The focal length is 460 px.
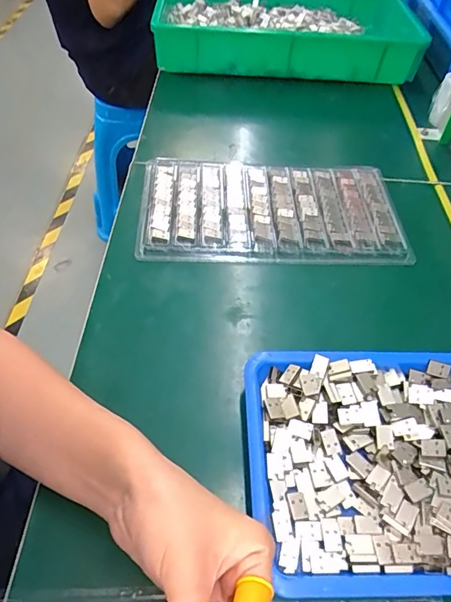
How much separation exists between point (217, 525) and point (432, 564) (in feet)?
0.502

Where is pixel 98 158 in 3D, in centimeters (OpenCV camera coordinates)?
(-40.6, -45.4, 145.8)

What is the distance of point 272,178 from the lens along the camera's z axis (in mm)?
576

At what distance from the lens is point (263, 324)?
17.10 inches

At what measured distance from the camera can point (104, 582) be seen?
0.295 meters

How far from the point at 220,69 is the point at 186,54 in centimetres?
6.1

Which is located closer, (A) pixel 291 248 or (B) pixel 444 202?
(A) pixel 291 248

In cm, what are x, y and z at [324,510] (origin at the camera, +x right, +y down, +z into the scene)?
(6.9, 14.6, 31.9)

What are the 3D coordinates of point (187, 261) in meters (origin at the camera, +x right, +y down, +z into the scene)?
(-0.041, -0.042, 0.485)

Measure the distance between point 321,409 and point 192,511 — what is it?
151 mm

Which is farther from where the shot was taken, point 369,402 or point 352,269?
point 352,269

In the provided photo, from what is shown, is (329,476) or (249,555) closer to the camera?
(249,555)

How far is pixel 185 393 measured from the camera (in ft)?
1.293

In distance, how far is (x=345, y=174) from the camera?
1.893 ft

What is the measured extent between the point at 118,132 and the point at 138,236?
939mm

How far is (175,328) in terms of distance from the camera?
0.427 metres

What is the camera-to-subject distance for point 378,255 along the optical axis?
1.630ft

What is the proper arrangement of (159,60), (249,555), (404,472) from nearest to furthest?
(249,555)
(404,472)
(159,60)

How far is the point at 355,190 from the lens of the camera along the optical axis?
569 millimetres

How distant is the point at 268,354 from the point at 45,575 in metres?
0.221

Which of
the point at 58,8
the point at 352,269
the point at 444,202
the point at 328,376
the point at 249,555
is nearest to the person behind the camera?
the point at 249,555

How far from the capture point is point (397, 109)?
2.412 feet

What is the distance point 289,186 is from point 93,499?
418 mm
